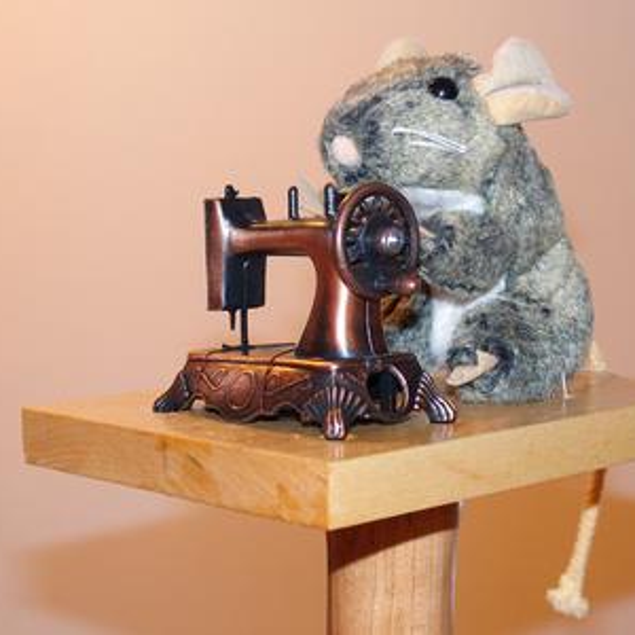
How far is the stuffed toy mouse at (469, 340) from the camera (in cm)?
51.6
